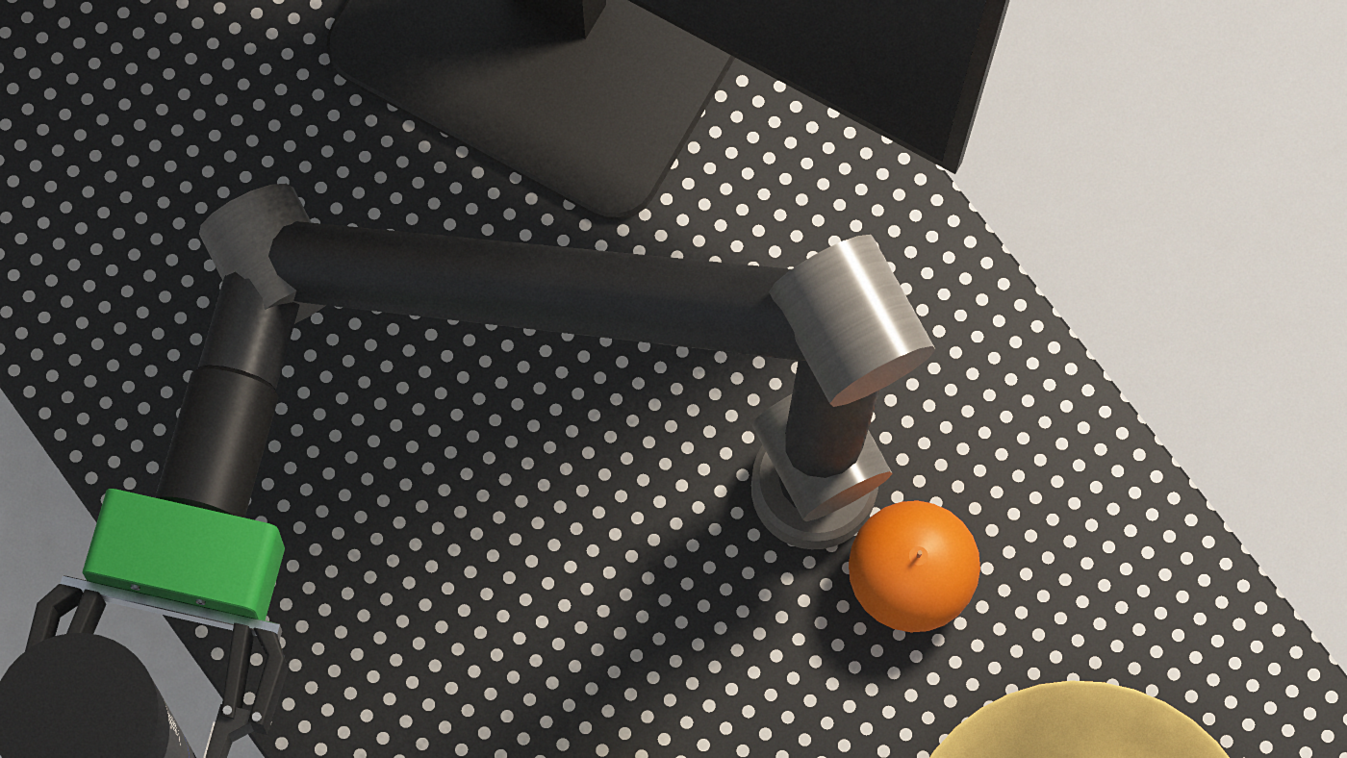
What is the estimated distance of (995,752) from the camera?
182.9 cm

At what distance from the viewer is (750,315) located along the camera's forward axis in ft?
4.921

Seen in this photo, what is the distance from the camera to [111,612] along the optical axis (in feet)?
8.335

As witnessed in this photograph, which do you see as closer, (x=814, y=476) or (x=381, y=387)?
(x=814, y=476)

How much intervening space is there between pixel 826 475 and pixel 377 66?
15.79 inches

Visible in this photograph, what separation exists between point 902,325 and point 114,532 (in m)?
0.432

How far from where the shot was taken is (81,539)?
2.554 metres

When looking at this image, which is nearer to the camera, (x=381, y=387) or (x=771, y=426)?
(x=771, y=426)

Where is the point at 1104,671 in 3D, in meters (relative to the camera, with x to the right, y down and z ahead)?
(0.247, 0.168, 1.851)

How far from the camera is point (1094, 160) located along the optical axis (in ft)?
8.612

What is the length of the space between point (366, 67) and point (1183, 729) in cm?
61.6

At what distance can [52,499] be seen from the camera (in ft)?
8.402

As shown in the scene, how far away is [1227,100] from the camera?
2.637m

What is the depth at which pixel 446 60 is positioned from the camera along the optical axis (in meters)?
1.925

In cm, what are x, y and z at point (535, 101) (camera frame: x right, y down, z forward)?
(-8.2, -16.5, 191.9)

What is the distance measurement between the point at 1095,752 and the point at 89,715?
2.050 ft

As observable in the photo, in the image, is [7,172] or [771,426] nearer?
[771,426]

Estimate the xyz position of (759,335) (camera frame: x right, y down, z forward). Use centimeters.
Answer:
(4.0, -2.0, 150.0)

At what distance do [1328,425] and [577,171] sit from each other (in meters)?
0.896

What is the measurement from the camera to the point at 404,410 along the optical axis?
1886 millimetres

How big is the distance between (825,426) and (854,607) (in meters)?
0.265
